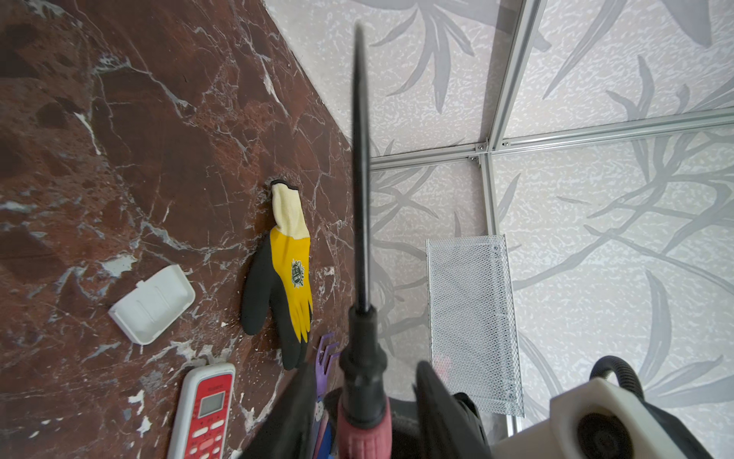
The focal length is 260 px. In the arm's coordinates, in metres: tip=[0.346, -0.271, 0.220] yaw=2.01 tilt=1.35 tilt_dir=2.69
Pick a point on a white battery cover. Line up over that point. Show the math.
White battery cover: pixel (153, 308)
Going straight down, the gripper lands at: (15, 345)
Gap right in the picture ≈ 0.069 m
Gap up in the picture ≈ 0.014 m
Picture right, in the arm's axes = (cos(yaw), sin(yaw)) = (cos(2.01), sin(2.01)) = (-0.425, 0.905)
Picture up, in the arm's axes = (-sin(yaw), cos(yaw)) = (-0.905, -0.425)
Move = gap right * picture right + gap up * picture up = 0.069 * (-0.425, 0.905) + 0.014 * (-0.905, -0.425) = (-0.042, 0.056) m
Target = tip + move = (0.346, -0.271) + (-0.042, 0.056) = (0.304, -0.215) m
Length of the move = sqrt((-0.042)^2 + 0.056^2) = 0.070 m
Lined up already (within 0.02 m)? 0.070 >= 0.02, so no
